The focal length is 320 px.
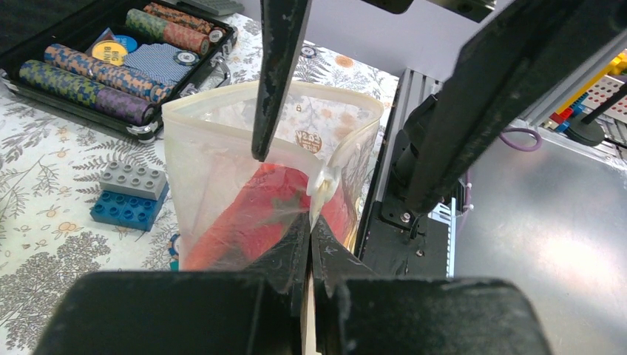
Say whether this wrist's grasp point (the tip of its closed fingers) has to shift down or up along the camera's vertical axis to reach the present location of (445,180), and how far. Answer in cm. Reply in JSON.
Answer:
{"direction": "up", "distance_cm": 1.9}

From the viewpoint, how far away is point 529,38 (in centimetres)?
8.1

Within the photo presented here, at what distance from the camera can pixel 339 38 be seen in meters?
0.705

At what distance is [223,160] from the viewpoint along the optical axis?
0.522ft

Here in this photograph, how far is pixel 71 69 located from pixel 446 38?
662mm

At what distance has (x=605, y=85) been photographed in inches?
26.12

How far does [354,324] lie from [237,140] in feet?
0.438

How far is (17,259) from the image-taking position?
329mm

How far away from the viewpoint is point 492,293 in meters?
0.033

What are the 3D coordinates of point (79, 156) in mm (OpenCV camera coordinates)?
(-309, -32, 412)

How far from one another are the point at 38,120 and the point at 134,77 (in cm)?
13.8

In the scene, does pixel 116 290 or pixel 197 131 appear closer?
pixel 116 290

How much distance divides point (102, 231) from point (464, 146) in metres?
0.401

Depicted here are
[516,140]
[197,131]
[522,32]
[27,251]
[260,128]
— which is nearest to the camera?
[522,32]

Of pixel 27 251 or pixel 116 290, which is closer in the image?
pixel 116 290

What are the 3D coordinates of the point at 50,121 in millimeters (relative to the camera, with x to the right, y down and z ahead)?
(-364, -81, 432)

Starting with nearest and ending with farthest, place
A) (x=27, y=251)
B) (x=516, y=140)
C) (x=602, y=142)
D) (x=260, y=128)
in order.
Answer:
(x=260, y=128) < (x=27, y=251) < (x=516, y=140) < (x=602, y=142)

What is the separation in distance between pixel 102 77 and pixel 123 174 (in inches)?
7.05

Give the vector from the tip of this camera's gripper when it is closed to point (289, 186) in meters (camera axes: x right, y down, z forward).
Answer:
(-0.010, -0.016, 0.005)

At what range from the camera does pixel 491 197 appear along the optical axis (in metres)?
0.534

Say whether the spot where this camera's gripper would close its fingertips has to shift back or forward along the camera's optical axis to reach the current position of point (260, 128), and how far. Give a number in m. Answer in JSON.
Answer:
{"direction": "back", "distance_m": 0.042}

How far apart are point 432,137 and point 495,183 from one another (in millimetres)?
523

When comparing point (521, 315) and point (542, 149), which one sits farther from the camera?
point (542, 149)

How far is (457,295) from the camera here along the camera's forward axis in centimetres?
3.3

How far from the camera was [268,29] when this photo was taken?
88 millimetres

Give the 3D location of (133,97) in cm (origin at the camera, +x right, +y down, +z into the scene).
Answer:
(-24.8, -11.4, 43.0)

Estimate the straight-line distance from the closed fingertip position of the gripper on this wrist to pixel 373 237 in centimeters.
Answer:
30.5
